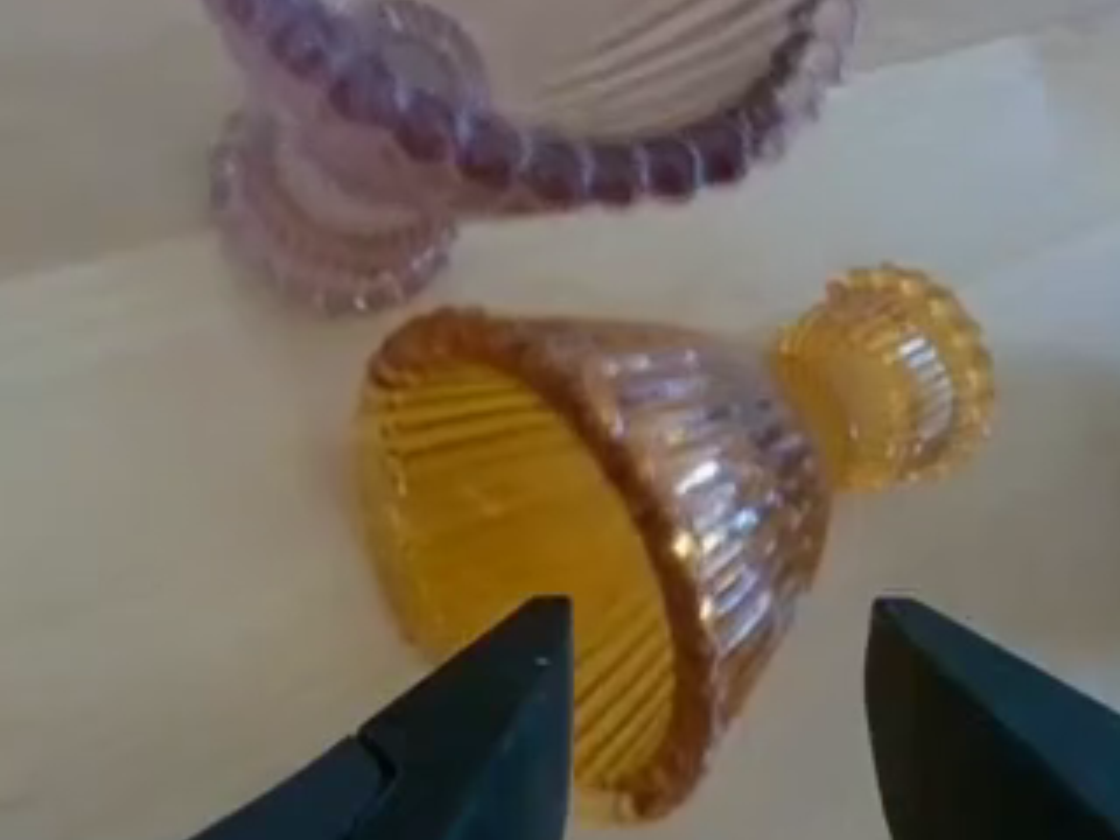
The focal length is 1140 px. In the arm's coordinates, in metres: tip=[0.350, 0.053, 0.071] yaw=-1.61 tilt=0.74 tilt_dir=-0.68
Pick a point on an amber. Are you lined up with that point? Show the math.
Amber: pixel (607, 460)
Where the gripper would land if lowered straight down: (444, 672)
Gap right in the image: about -0.004 m
Gap up in the image: about 0.021 m
Image right, in the arm's axes = (cos(yaw), sin(yaw)) = (cos(-1.61), sin(-1.61)) = (-0.039, -0.999)
Image up, in the arm's axes = (-sin(yaw), cos(yaw)) = (0.999, -0.039)
Move = gap right * image right + gap up * image up = -0.004 * (-0.039, -0.999) + 0.021 * (0.999, -0.039) = (0.021, 0.003) m
Goal = tip + move = (0.350, 0.053) + (0.021, 0.003) = (0.371, 0.056) m
Distance to move = sqrt(0.021^2 + 0.003^2) = 0.021 m
Lined up (within 0.02 m)? 0.021 >= 0.02, so no
